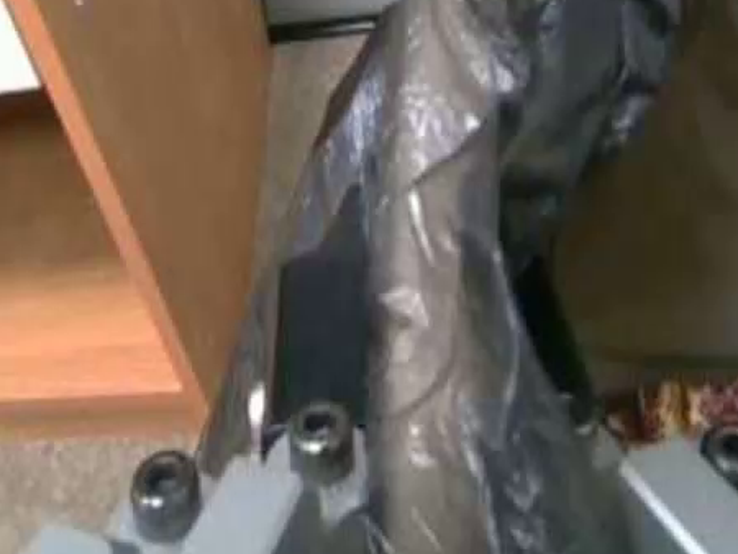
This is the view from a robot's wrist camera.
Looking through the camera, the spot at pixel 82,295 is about 589 mm away.
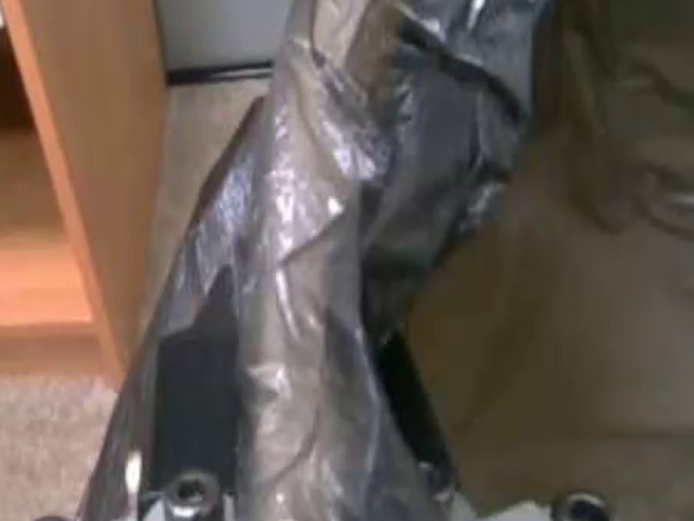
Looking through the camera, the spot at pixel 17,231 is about 661 mm away.
